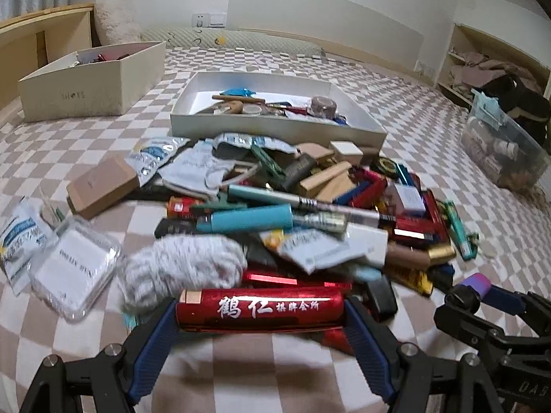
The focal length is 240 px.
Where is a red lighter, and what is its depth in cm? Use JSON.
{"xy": [301, 308], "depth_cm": 10.5}
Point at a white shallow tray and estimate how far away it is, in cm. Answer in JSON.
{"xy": [362, 130], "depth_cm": 29.8}
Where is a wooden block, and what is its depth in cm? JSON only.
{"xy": [310, 187], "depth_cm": 24.4}
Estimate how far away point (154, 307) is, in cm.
13.9
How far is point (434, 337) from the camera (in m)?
0.153
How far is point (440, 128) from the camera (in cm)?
57.3
